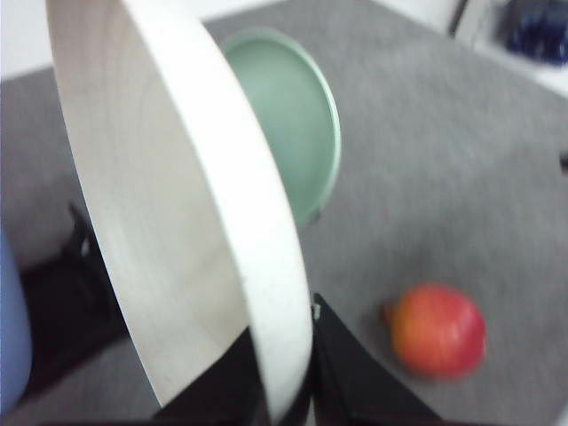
width across the pomegranate at column 437, row 324 (centimetres) = 8.0
camera range to the pomegranate at column 437, row 324 (centimetres) = 33.6
